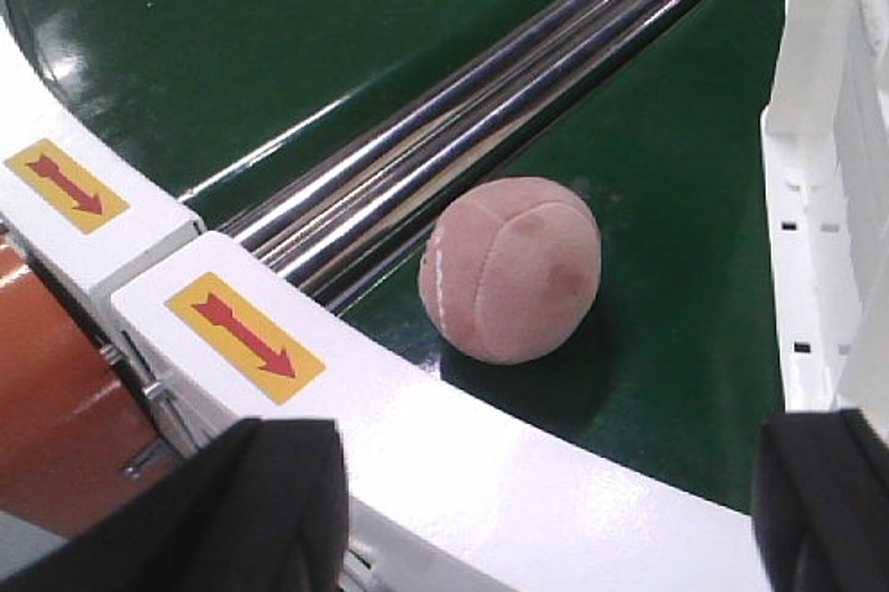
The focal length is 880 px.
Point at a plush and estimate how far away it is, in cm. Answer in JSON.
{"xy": [510, 260], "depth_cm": 36.5}
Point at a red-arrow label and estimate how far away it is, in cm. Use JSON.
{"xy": [217, 312], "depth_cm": 39.7}
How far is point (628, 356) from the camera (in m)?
0.415
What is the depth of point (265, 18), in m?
0.626
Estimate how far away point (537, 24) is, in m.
0.605
